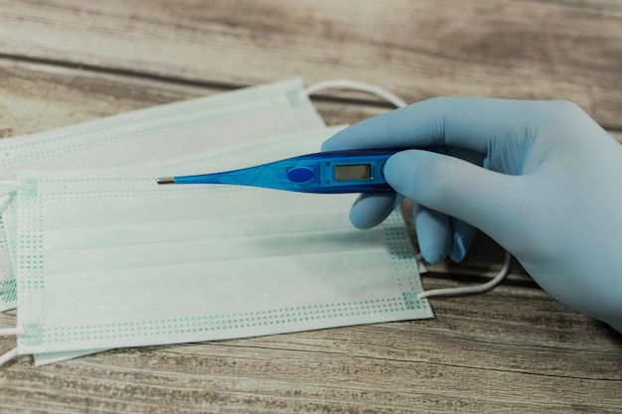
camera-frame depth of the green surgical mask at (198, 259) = 40 centimeters
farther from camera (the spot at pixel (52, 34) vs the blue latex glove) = the spot at pixel (52, 34)
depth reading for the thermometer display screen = 39 centimeters
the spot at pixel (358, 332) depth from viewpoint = 40 centimeters
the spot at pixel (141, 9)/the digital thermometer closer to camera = the digital thermometer
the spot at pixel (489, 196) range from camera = 37 centimeters
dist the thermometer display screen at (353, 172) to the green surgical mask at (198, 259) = 8 centimeters
